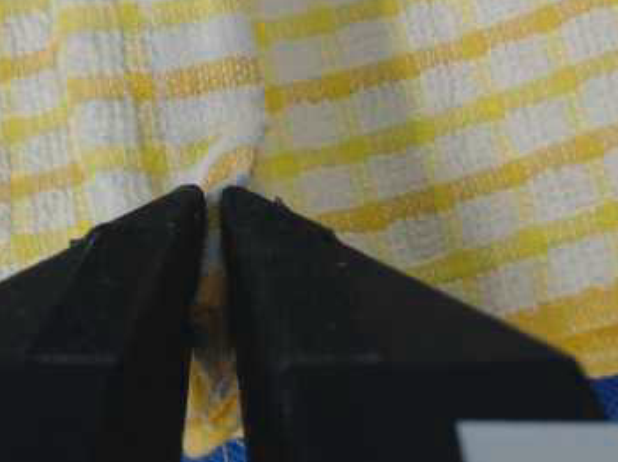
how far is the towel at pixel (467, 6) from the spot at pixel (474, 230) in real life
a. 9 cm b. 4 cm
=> b.
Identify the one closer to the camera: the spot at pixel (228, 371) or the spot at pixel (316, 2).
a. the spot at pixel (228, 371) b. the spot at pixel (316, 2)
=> a.
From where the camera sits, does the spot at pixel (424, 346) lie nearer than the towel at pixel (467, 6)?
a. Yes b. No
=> a.
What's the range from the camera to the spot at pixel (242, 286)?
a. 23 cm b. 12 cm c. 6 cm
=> b.
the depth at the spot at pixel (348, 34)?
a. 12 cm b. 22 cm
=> b.
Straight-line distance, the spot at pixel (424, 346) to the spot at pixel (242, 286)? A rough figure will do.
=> 3 cm
